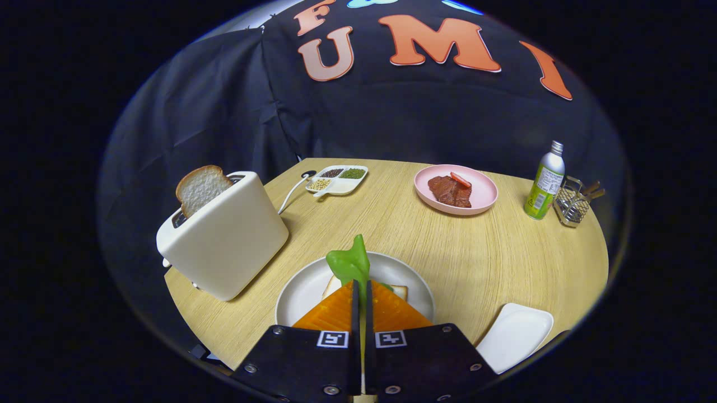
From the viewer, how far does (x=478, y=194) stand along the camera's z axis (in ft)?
1.217

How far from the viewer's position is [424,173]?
456 millimetres

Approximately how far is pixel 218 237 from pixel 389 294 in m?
0.236

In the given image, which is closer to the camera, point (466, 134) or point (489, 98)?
point (489, 98)

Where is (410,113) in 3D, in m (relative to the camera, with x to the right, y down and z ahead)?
(0.162, -0.380, 0.547)

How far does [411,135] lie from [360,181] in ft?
1.029

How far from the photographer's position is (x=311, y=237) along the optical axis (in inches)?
13.93

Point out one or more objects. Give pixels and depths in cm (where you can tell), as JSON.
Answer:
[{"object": "pink plate", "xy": [482, 193], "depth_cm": 36.8}, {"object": "white rectangular tray", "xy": [515, 334]}, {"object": "wire basket", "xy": [574, 202]}, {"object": "green bottle", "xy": [544, 182]}, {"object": "cream toaster", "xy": [224, 238], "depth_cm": 20.5}, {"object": "round wooden table", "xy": [504, 252], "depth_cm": 24.1}]

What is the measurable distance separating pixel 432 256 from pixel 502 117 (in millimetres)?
537

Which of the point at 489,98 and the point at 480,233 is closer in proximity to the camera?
the point at 480,233

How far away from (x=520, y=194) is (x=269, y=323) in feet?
2.022

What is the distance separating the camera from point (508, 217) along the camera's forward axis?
298 mm

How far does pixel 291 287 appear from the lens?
22.7 centimetres

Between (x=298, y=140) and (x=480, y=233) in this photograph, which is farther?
(x=298, y=140)

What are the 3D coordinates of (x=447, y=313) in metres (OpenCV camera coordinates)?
(0.109, 0.157, 0.186)

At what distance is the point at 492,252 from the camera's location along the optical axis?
249 millimetres

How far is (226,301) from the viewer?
0.722ft

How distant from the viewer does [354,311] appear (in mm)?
93
